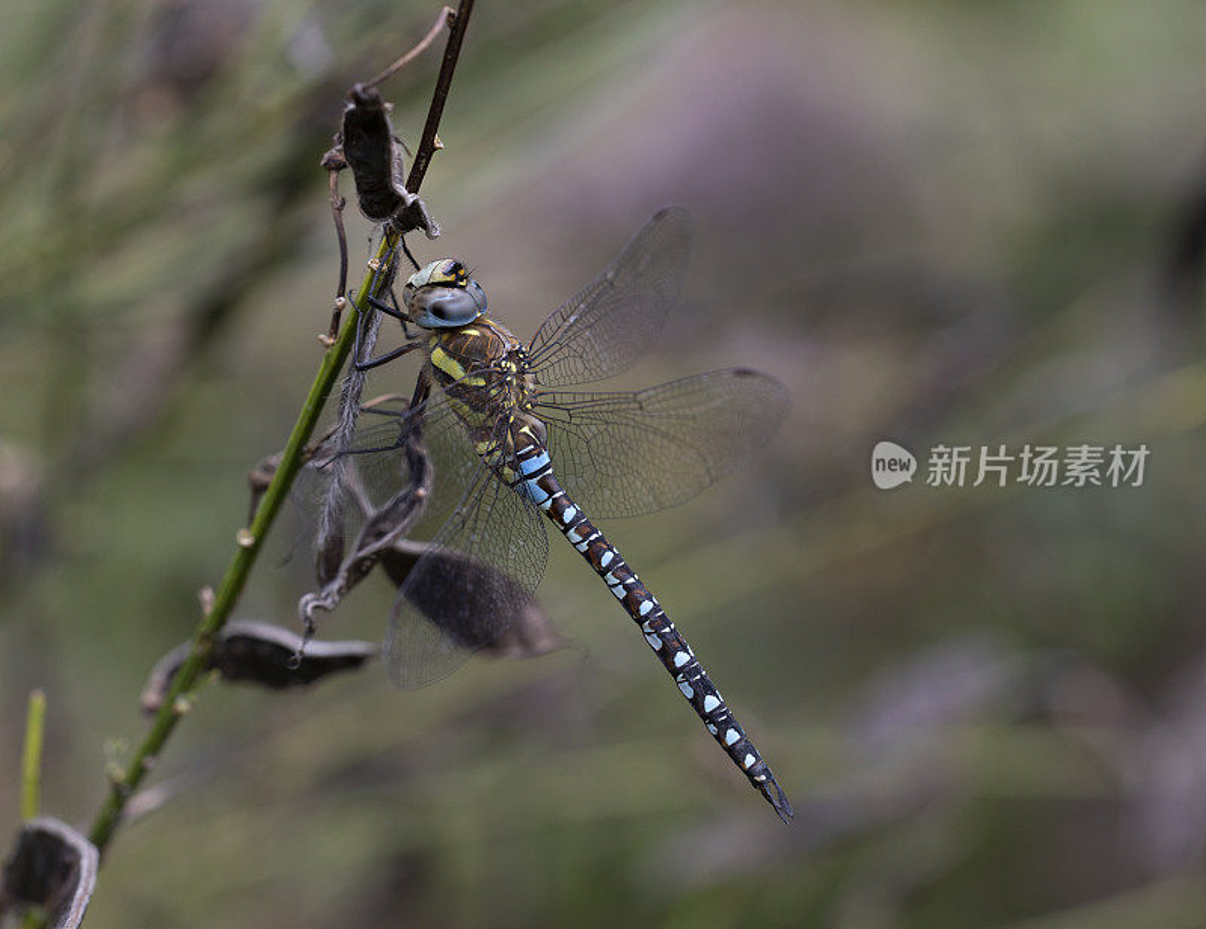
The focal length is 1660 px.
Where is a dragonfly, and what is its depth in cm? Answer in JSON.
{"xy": [557, 460], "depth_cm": 19.6}
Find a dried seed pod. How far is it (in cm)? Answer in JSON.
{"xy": [261, 659], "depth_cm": 14.0}
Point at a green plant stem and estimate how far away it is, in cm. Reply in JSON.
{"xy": [234, 572], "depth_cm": 13.4}
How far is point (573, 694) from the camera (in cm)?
24.8
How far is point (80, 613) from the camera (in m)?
0.269
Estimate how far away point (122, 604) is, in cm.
27.1
